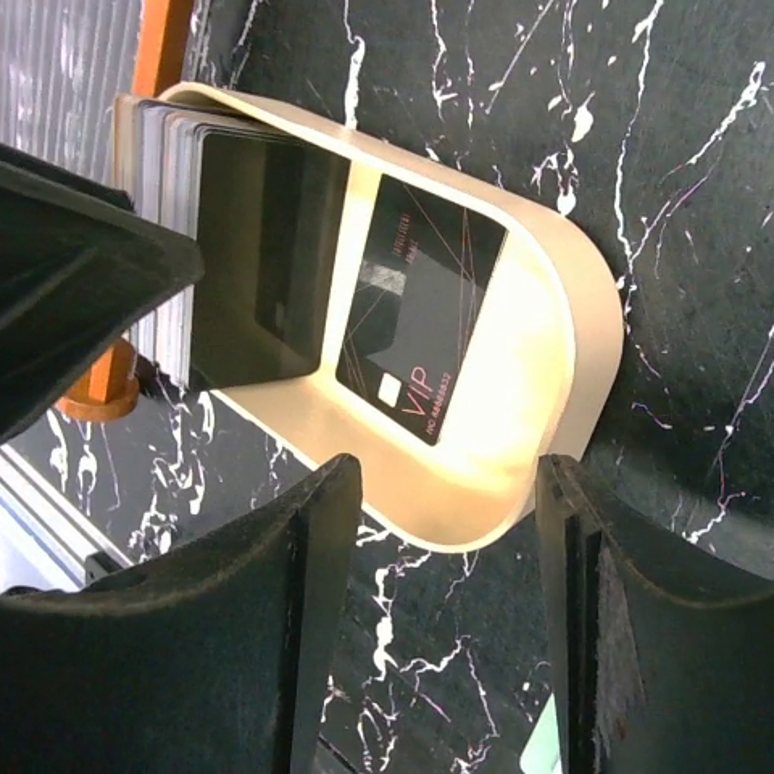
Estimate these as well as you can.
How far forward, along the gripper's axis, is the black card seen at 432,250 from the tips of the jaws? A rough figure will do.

To be level with the black card seen at 432,250, the gripper must still advance 9 cm.

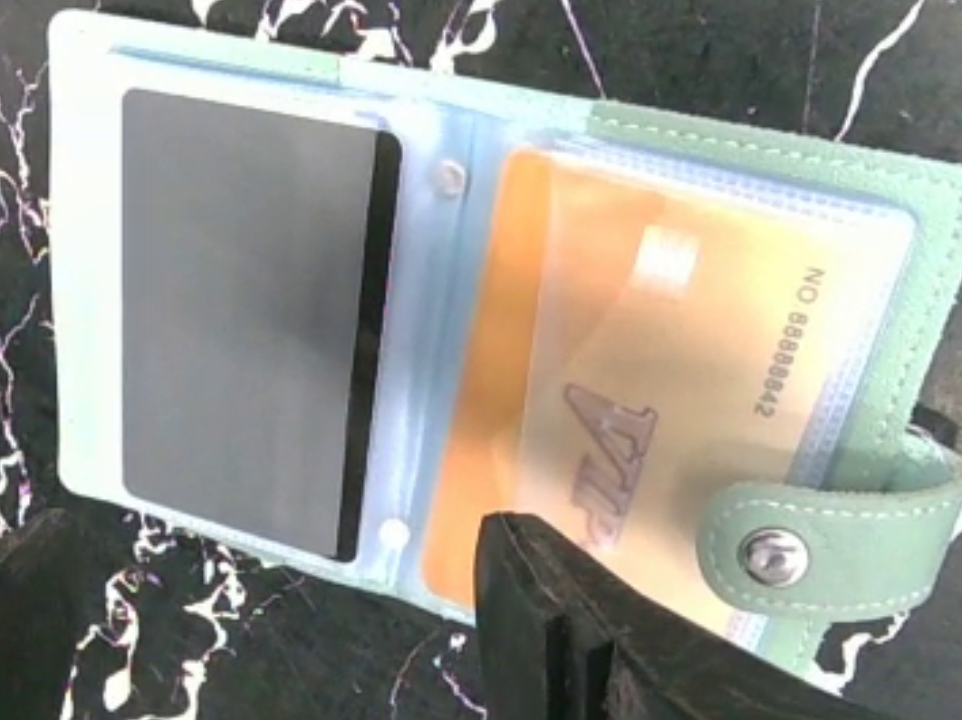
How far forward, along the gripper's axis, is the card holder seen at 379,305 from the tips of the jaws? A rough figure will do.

To be level with the card holder seen at 379,305, the gripper must still advance 5 cm.

